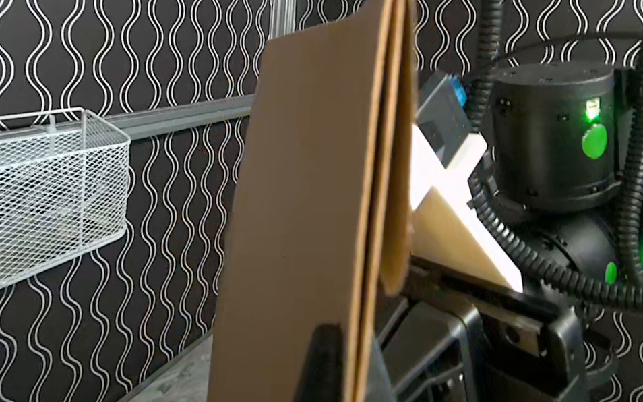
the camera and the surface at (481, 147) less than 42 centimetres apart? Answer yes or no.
yes
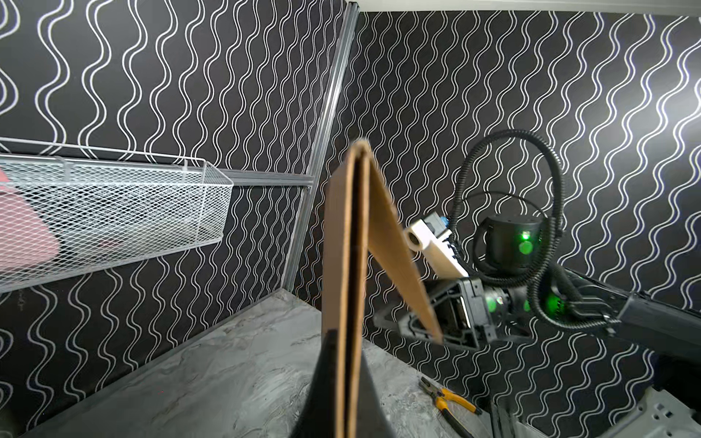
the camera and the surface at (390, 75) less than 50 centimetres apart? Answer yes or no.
no
